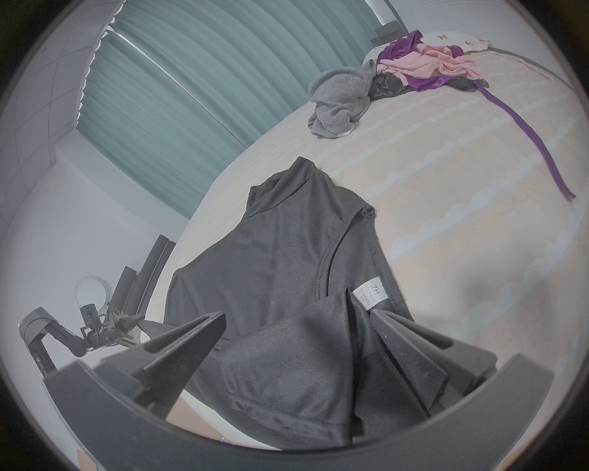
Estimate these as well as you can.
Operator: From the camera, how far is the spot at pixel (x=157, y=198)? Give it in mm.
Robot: It's 2032mm away.
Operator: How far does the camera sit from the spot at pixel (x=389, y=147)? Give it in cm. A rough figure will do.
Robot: It's about 18cm away.
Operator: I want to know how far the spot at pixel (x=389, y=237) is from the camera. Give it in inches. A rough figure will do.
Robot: About 5in from the camera.
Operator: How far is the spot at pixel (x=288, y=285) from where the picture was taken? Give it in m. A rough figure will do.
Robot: About 0.16m.
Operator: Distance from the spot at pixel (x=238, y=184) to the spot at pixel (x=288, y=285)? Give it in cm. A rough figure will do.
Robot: Approximately 56cm.
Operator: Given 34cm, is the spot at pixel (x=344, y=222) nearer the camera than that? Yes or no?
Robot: Yes
